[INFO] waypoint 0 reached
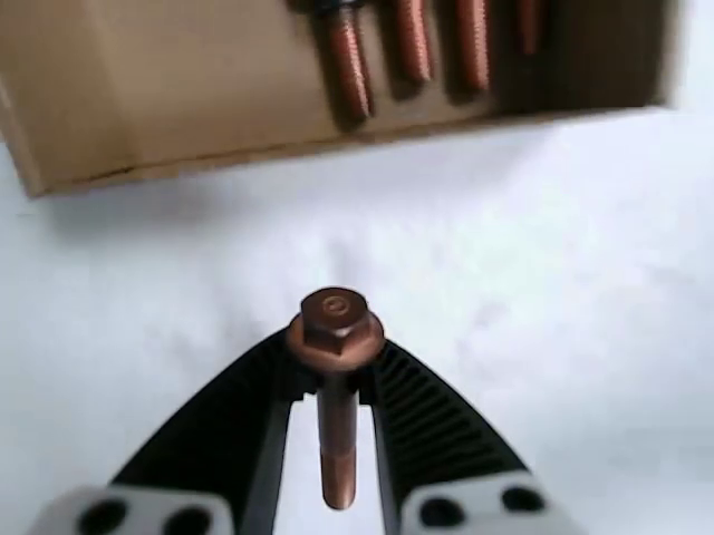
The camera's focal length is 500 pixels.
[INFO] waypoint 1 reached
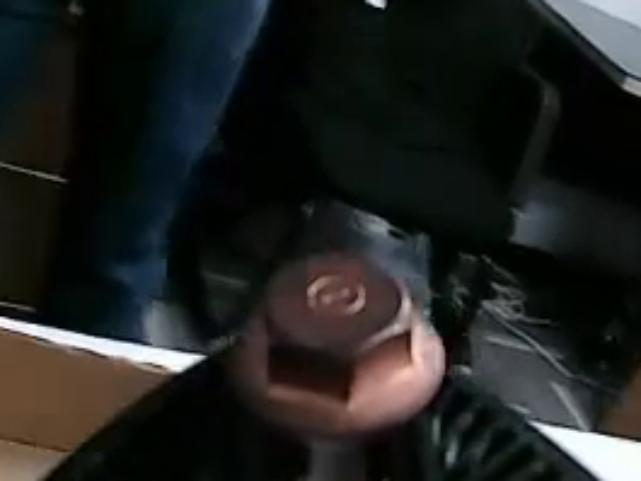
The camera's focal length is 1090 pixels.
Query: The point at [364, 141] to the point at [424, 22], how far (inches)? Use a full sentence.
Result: Between the point at [364, 141] and the point at [424, 22], the distance is 9.6 in.
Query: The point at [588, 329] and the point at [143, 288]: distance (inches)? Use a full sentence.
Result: Between the point at [588, 329] and the point at [143, 288], the distance is 71.6 in.
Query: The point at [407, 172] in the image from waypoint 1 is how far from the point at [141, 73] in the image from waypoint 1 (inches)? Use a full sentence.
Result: Measured point to point, the point at [141, 73] in the image from waypoint 1 and the point at [407, 172] in the image from waypoint 1 are 39.8 in apart.
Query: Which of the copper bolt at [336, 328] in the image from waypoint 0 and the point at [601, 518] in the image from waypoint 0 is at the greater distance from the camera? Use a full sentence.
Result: Checking the copper bolt at [336, 328] in the image from waypoint 0 against the point at [601, 518] in the image from waypoint 0, the farther from the camera turns out to be the point at [601, 518] in the image from waypoint 0.
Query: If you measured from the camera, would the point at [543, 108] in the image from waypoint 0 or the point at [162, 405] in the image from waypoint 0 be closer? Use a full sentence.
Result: The nearer to the camera, of the point at [543, 108] in the image from waypoint 0 and the point at [162, 405] in the image from waypoint 0, is the point at [543, 108] in the image from waypoint 0.
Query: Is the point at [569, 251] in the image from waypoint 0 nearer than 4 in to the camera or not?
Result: No.
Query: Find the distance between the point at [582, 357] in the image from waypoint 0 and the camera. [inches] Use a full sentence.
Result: The distance between the camera and the point at [582, 357] in the image from waypoint 0 comes out to 7.9 in.
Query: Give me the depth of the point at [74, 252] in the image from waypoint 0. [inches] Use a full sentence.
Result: The picture puts the point at [74, 252] in the image from waypoint 0 at a depth of 7.3 in.
